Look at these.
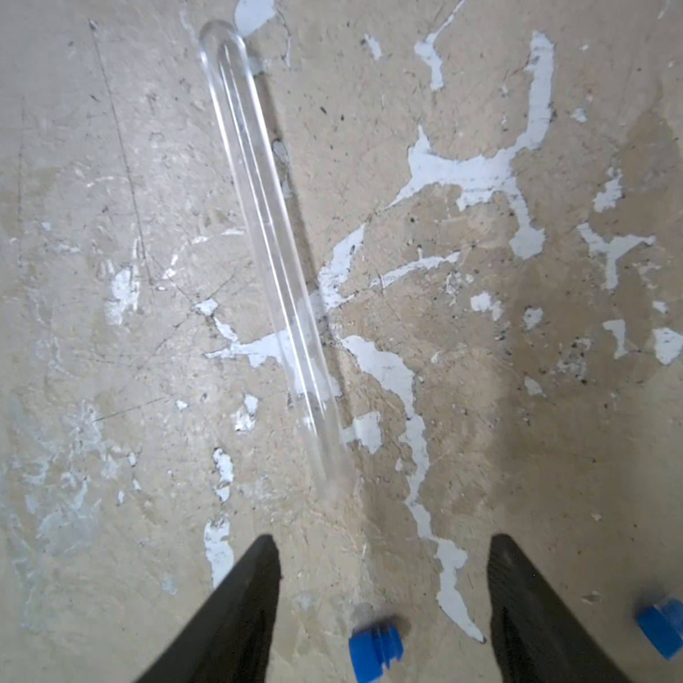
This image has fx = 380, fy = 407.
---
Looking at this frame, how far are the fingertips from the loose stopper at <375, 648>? 9.0 cm.
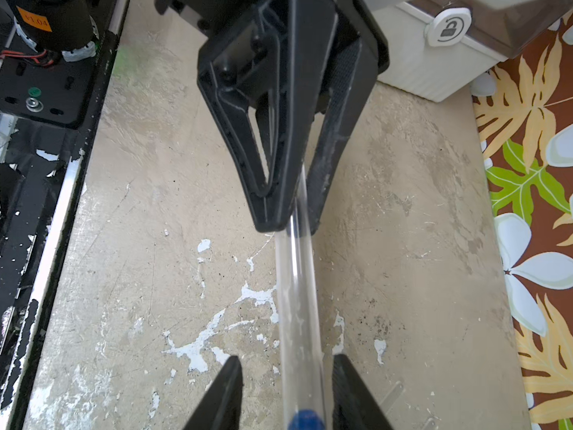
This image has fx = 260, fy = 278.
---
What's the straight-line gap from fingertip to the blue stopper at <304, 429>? 1.8 cm.
